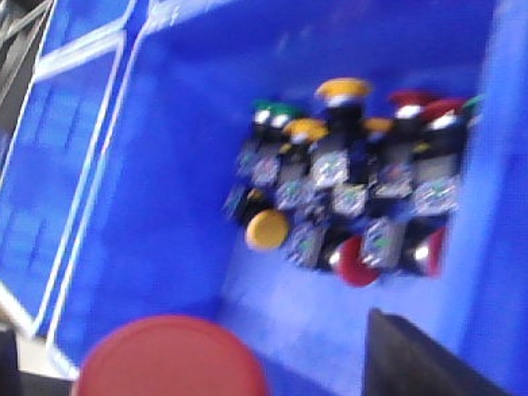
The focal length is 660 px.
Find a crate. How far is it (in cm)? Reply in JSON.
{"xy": [34, 216], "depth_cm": 101.5}
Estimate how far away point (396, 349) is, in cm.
10.1
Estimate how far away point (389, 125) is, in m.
0.50
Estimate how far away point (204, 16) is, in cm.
52.1
